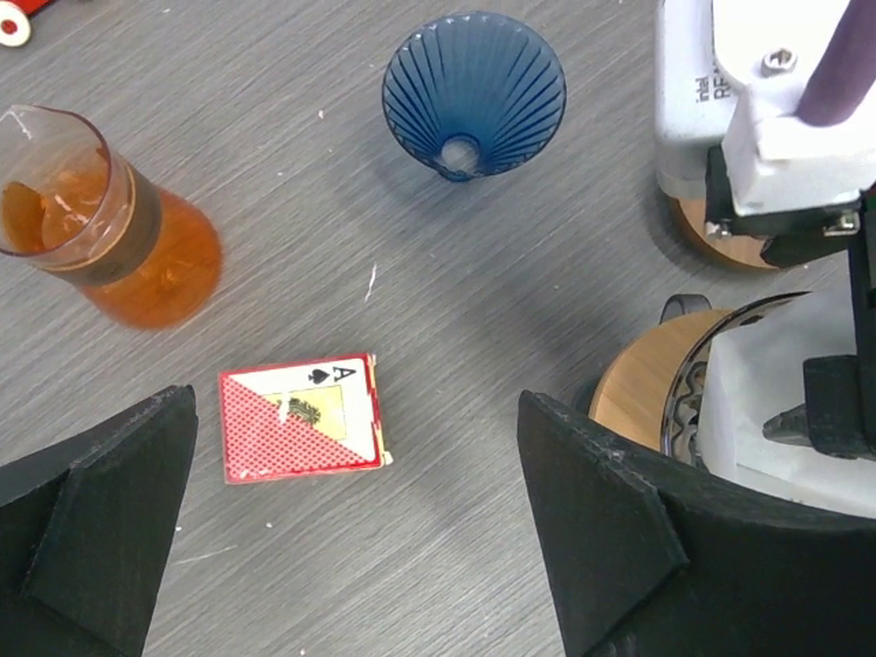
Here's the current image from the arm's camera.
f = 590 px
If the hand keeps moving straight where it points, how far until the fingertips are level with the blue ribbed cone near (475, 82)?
~250 millimetres.
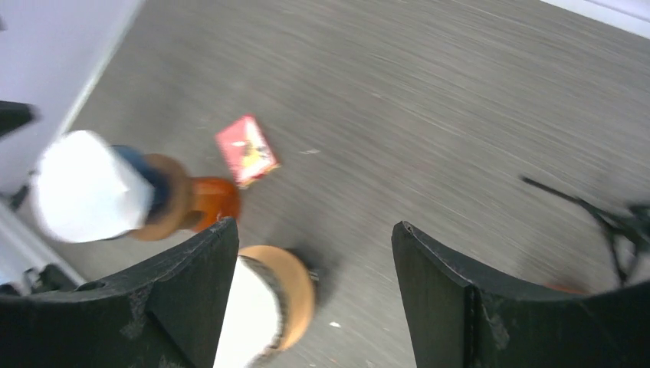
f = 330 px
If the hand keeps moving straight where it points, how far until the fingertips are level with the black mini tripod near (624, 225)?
~102 millimetres.
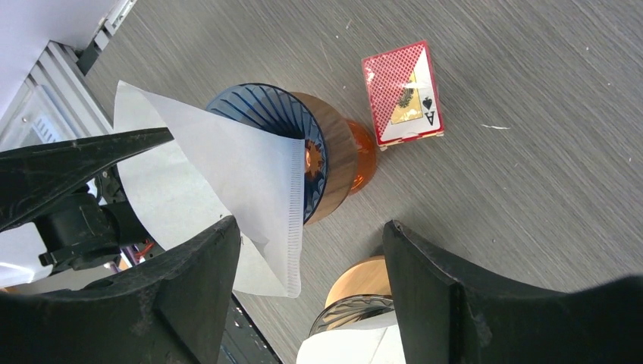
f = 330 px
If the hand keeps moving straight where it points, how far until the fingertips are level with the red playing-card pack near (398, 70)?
~215 millimetres.
